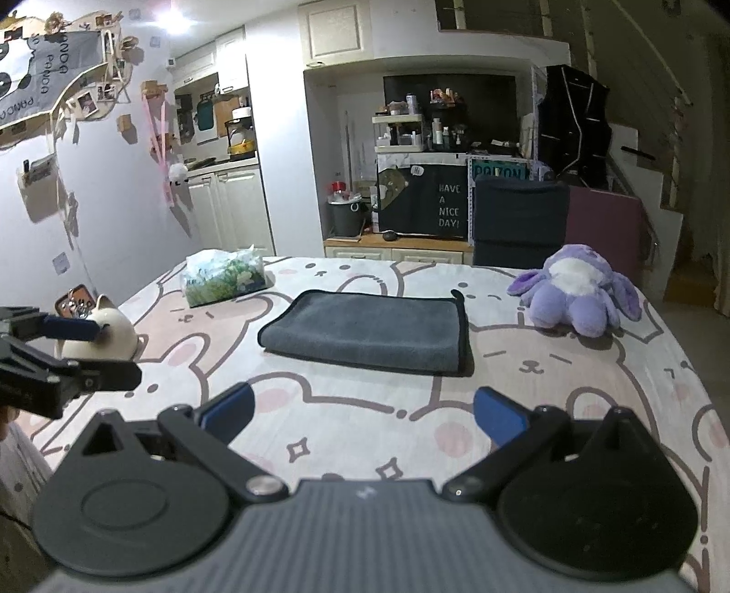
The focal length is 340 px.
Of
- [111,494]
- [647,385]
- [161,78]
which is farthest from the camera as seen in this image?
[161,78]

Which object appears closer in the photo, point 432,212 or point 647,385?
point 647,385

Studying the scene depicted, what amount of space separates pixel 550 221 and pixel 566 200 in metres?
0.109

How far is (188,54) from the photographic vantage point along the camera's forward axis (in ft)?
6.352

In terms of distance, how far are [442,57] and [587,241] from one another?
1.402 m

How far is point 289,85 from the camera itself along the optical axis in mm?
1881

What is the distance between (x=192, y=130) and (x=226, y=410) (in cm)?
363.7

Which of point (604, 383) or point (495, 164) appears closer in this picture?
point (604, 383)

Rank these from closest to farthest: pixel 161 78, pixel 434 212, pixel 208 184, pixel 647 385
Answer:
pixel 647 385 → pixel 161 78 → pixel 434 212 → pixel 208 184

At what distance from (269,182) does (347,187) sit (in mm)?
589

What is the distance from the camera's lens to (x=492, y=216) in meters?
1.194

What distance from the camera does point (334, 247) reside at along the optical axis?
2.443 meters

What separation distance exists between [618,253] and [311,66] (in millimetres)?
2238

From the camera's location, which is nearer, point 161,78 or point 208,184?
point 161,78

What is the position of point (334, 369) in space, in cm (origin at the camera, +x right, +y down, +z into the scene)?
(-4.2, 8.3, 46.1)

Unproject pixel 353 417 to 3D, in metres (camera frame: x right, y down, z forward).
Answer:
(-0.014, 0.127, 0.384)

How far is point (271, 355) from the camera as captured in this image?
497 mm

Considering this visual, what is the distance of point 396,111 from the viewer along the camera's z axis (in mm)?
1957

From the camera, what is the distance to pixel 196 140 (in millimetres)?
2799

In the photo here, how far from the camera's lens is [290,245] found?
255.3cm

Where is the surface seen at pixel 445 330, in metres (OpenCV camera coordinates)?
(0.118, 0.032, 0.493)

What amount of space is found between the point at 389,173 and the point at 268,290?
5.725 ft

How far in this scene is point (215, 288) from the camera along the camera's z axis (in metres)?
0.646
